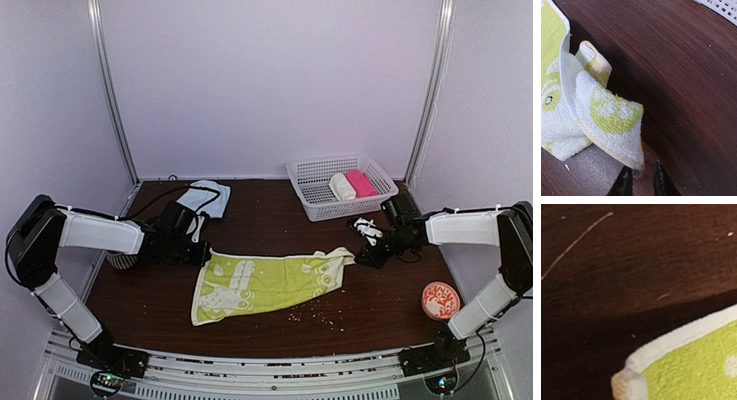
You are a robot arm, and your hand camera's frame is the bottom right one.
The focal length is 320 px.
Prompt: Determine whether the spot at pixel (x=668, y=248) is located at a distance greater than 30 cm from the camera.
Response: no

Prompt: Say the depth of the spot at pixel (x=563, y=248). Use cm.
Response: 13.5 cm

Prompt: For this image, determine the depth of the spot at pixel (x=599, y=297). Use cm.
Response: 13.6 cm

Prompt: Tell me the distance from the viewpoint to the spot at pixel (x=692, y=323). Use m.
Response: 0.141 m

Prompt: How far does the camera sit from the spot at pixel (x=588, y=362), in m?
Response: 0.133 m

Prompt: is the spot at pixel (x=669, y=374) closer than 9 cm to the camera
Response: no

